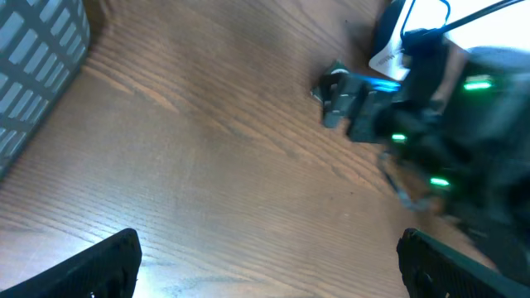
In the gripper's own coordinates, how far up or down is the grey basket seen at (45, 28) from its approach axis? Should be 6.6 cm up.
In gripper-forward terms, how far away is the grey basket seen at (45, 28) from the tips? That'd be 14.9 cm.
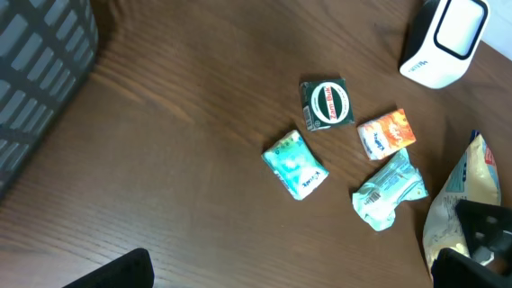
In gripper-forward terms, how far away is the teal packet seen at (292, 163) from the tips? That'd be 24.9 cm.
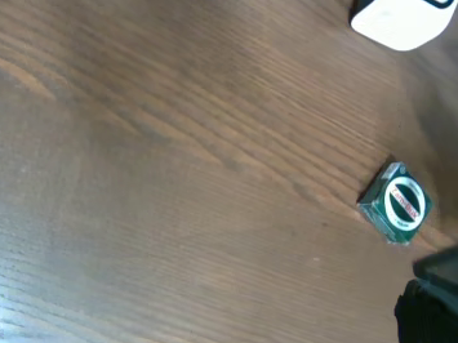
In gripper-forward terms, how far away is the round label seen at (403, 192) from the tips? That'd be 30.9 cm.
